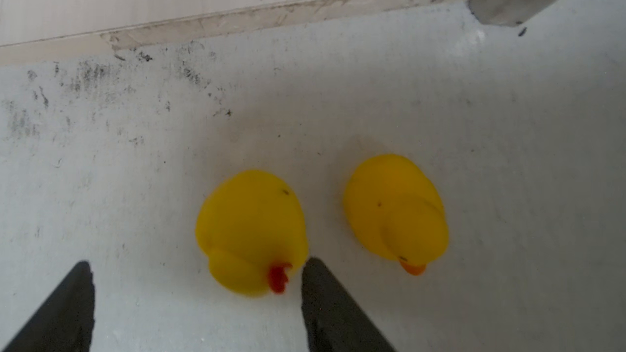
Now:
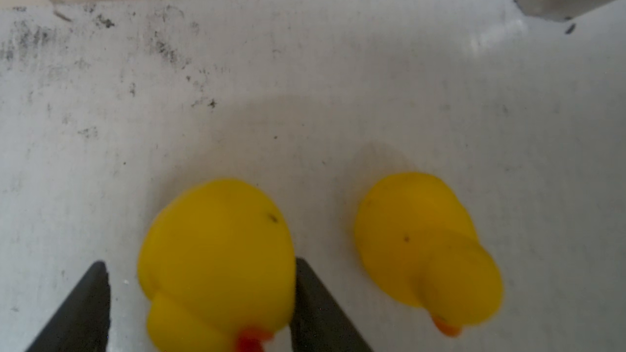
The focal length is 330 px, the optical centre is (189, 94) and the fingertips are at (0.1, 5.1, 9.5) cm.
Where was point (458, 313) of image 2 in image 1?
[413, 254]
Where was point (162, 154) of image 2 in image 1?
[193, 154]
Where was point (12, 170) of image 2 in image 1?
[83, 171]
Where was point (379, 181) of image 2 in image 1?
[362, 163]
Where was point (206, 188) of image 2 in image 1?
[237, 178]
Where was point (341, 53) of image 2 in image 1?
[329, 67]
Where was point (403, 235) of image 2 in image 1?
[377, 201]
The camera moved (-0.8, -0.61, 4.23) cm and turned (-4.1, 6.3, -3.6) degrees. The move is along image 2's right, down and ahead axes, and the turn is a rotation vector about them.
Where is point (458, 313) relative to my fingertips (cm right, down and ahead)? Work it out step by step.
Match in image 1: (413, 254)
Lens distortion: small
Corrected for the turn = (413, 254) rotated by (4.1, -6.3, 3.6) degrees = (349, 228)
Shift in x = 349 − 458 = -109 px
Pixels from centre = 349 − 189 = 160 px
Depth = (focal length × move right − pixels from centre × move ahead) ÷ shift = (330 × (-0.8) − 160 × 4.23) ÷ (-109) = (-264 − 676.8) ÷ (-109) = -940.8 ÷ (-109) = 8.6 cm
Right of the camera ≈ 7.0 cm
Down from the camera ≈ 5.4 cm
Offset = (right, down, depth) − fingertips = (7.0, 5.4, 8.6) − (0.1, 5.1, 9.5) = (6.9, 0.3, -0.9) cm
Would the fingertips close on that exact spot? no
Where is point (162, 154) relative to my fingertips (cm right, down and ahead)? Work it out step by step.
Match in image 1: (193, 154)
Lens distortion: small
Corrected for the turn = (193, 154) rotated by (4.1, -6.3, 3.6) degrees = (154, 129)
Shift in y = 129 − 154 = -25 px
Pixels from centre = 129 − 94 = 35 px
Depth = (focal length × move down − pixels from centre × move ahead) ÷ shift = (330 × (-0.61) − 35 × 4.23) ÷ (-25) = (-201.3 − 148.05) ÷ (-25) = -349.35 ÷ (-25) = 14.0 cm
Right of the camera ≈ -1.2 cm
Down from the camera ≈ 2.4 cm
Offset = (right, down, depth) − fingertips = (-1.2, 2.4, 14.0) − (0.1, 5.1, 9.5) = (-1.3, -2.7, 4.5) cm
Would the fingertips close on that exact spot? no
